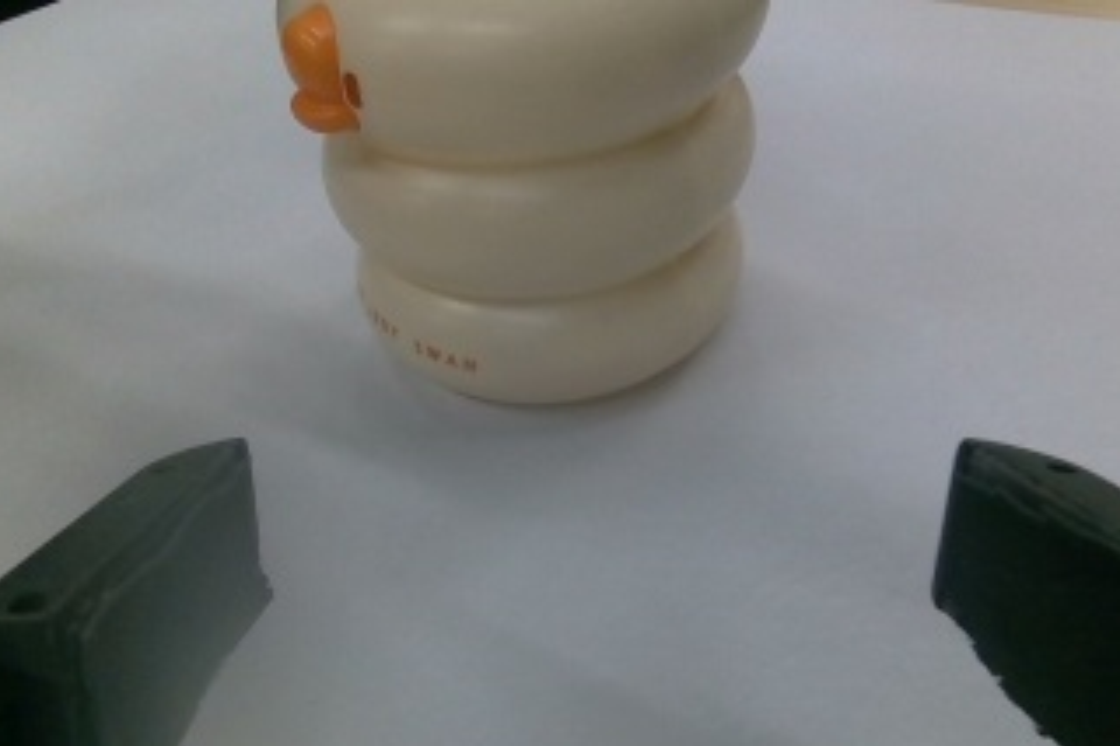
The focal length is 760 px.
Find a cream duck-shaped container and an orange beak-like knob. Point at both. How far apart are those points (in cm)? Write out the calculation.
Cream duck-shaped container: pixel (537, 124), depth ~ 13.5 cm
Orange beak-like knob: pixel (323, 99), depth ~ 14.0 cm
Difference in the image plane ~ 4.0 cm
Depth difference = 14.0 - 13.5 = 0.5 cm
Straight-line distance = sqrt(difference in the image plane**2 + depth difference**2) = sqrt(4.0**2 + 0.5**2) = 4.0 cm
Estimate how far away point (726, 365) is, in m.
0.196
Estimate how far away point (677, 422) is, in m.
0.184
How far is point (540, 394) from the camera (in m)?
0.179
